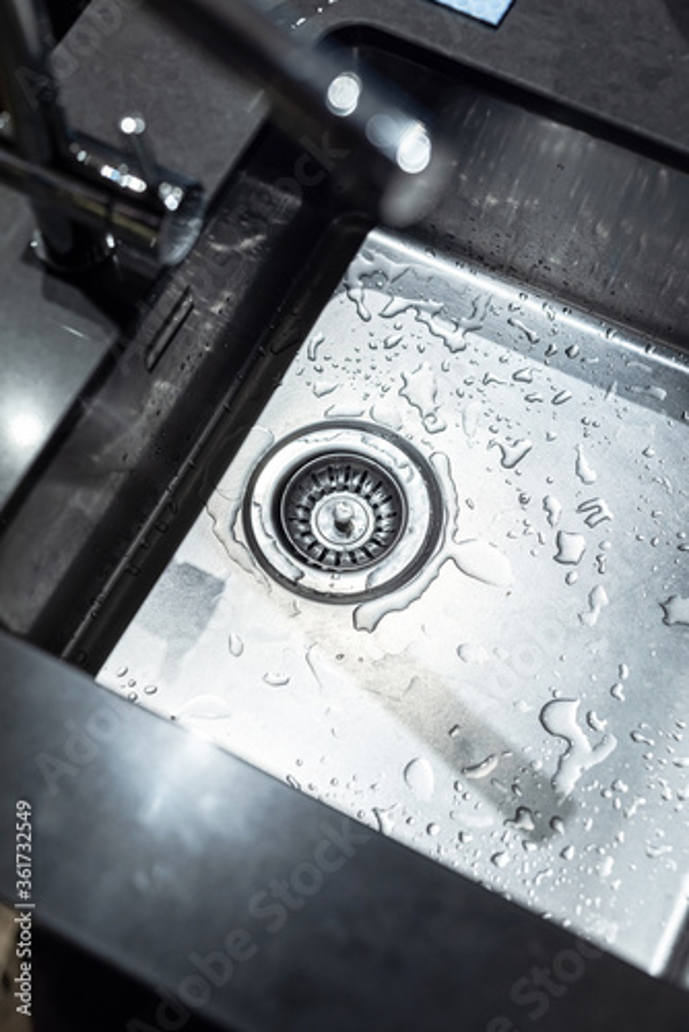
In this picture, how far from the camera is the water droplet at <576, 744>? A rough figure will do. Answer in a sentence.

From the viewpoint of this photo, the water droplet at <576, 744> is 41 in away.

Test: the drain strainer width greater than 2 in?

yes

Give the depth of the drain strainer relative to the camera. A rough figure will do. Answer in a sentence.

The camera sees the drain strainer at a depth of 44 in.

